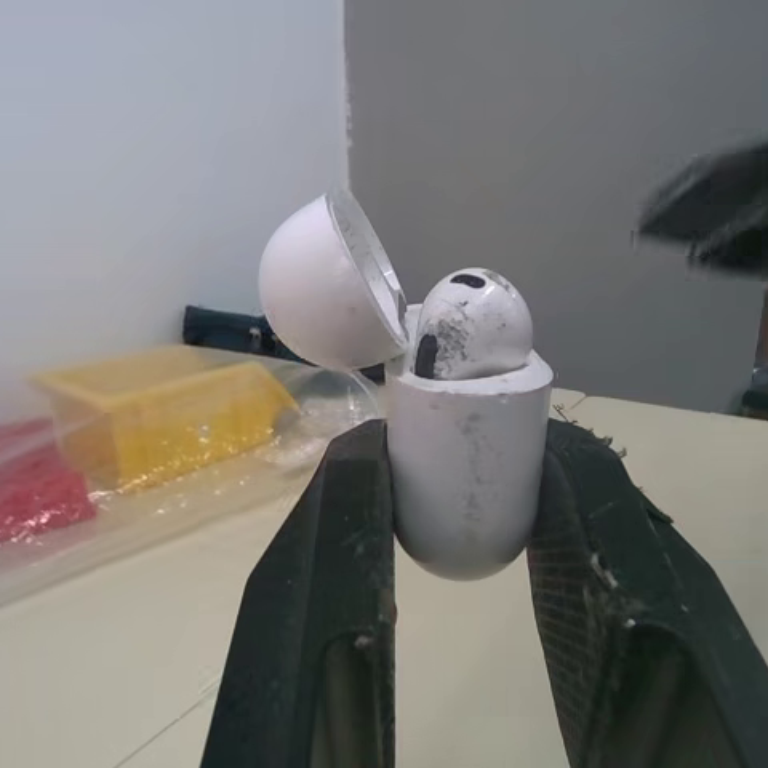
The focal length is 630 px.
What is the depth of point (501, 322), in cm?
7.4
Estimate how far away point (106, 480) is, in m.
0.433
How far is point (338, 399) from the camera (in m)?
0.574
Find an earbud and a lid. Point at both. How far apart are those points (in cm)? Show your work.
Earbud: at (476, 335), depth ≈ 7.3 cm
Lid: at (333, 303), depth ≈ 7.6 cm
Gap in the image plane ≈ 1.7 cm
Depth gap = 7.6 - 7.3 = 0.3 cm
Total distance = sqrt(gap in the image plane^2 + depth gap^2) = sqrt(1.7^2 + 0.3^2) = 1.7 cm
